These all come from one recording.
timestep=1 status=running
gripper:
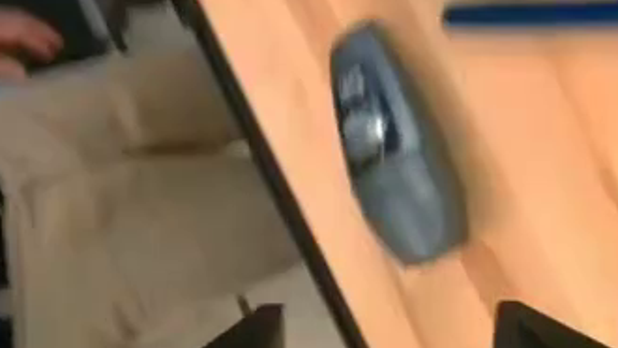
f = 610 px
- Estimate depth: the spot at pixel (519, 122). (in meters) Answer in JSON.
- {"estimate_m": 0.243}
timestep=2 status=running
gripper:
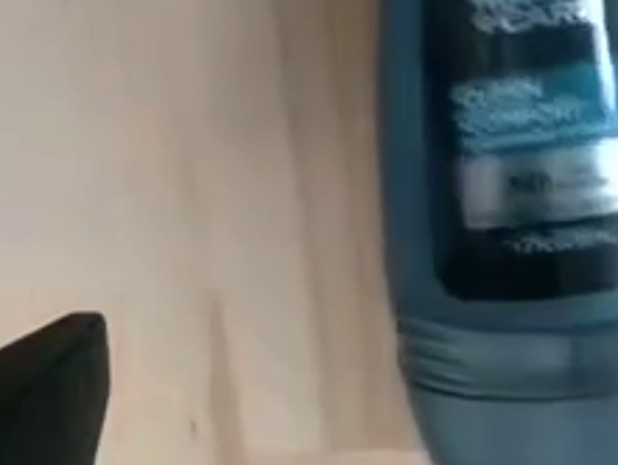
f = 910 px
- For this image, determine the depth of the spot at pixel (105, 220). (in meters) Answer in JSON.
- {"estimate_m": 0.168}
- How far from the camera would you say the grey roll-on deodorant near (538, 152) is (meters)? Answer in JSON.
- {"estimate_m": 0.114}
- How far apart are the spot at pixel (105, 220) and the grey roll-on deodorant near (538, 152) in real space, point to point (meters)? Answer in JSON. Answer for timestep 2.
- {"estimate_m": 0.086}
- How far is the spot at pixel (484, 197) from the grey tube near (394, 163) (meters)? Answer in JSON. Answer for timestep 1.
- {"estimate_m": 0.046}
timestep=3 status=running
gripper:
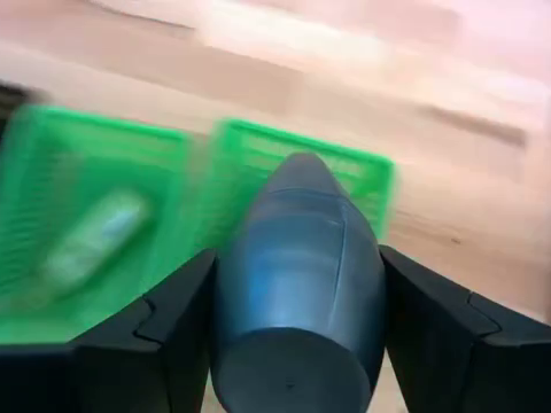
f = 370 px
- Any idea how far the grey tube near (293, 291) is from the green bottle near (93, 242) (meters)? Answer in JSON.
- {"estimate_m": 0.213}
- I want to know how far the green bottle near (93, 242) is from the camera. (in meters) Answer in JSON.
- {"estimate_m": 0.246}
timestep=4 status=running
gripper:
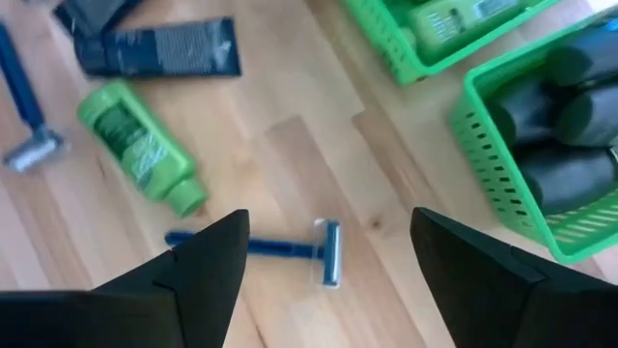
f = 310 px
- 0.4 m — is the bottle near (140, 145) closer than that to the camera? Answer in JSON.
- {"estimate": true}
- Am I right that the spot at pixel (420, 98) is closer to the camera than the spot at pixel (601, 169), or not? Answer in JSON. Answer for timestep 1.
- {"estimate": false}
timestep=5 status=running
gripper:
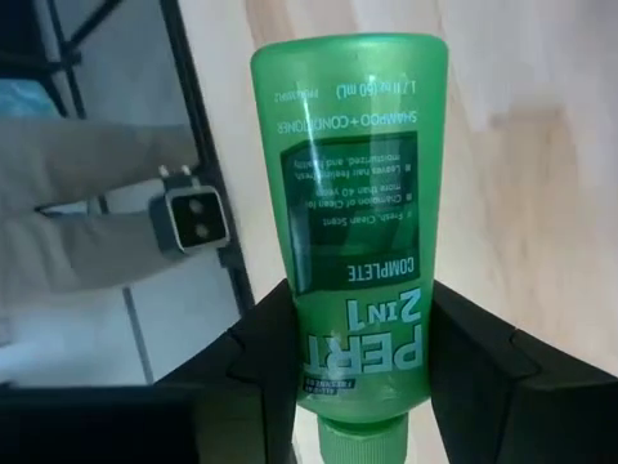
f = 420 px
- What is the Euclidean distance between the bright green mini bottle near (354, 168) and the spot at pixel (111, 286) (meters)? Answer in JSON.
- {"estimate_m": 1.060}
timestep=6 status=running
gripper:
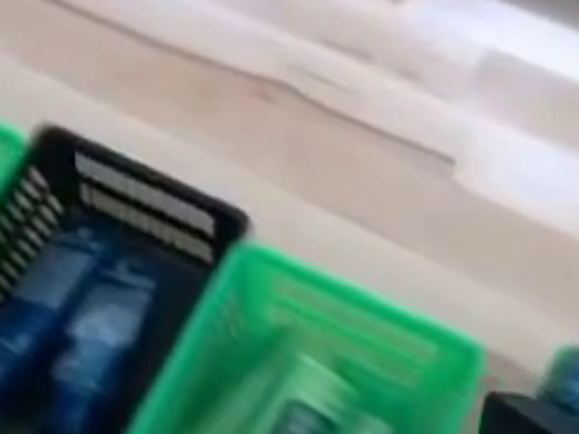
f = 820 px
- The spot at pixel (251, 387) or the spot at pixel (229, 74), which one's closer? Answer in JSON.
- {"estimate": "spot at pixel (251, 387)"}
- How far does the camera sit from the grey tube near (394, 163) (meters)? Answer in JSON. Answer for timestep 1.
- {"estimate_m": 0.253}
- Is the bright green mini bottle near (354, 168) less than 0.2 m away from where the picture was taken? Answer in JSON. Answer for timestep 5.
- {"estimate": true}
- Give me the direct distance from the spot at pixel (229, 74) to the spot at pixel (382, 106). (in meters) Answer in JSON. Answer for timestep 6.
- {"estimate_m": 0.085}
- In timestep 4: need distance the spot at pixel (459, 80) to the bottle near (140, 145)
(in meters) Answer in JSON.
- {"estimate_m": 0.224}
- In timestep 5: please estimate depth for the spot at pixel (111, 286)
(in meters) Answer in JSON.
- {"estimate_m": 1.011}
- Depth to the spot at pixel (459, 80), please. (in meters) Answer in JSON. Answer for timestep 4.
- {"estimate_m": 0.229}
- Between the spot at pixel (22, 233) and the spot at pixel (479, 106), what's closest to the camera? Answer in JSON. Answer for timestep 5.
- {"estimate": "spot at pixel (479, 106)"}
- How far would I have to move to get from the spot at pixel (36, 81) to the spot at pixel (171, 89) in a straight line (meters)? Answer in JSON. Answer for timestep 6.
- {"estimate_m": 0.078}
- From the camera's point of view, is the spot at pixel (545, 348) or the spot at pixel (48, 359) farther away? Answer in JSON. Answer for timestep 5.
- {"estimate": "spot at pixel (48, 359)"}
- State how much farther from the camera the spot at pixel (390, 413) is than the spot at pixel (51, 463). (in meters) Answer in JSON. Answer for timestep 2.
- {"estimate_m": 0.081}
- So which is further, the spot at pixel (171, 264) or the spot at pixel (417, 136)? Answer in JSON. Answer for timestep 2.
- {"estimate": "spot at pixel (171, 264)"}
